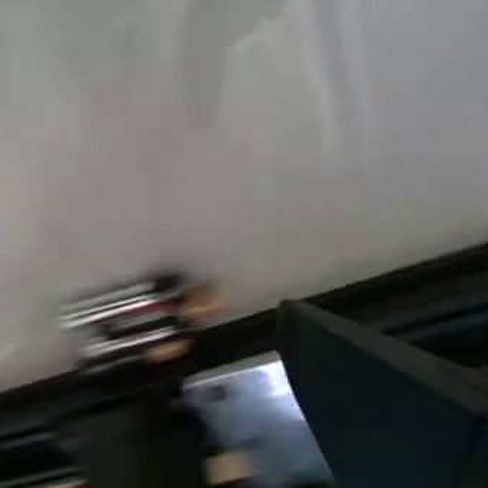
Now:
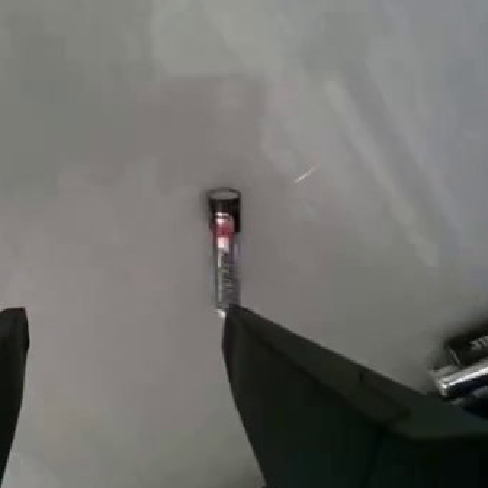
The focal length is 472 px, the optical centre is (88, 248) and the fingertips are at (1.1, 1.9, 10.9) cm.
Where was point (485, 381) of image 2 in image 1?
[130, 353]
